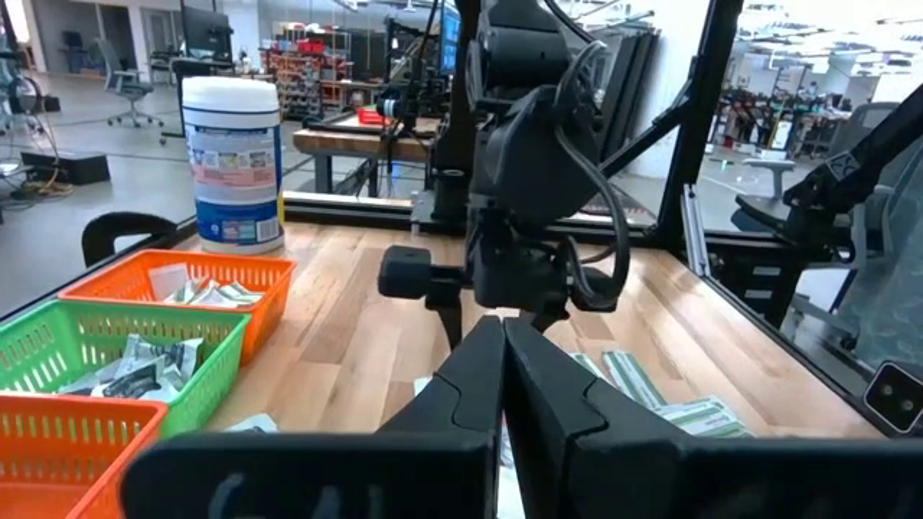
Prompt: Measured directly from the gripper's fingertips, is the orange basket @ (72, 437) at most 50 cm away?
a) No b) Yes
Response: b)

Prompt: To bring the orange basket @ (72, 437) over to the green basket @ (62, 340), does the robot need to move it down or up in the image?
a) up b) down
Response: a)

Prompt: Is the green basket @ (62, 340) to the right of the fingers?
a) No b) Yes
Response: a)

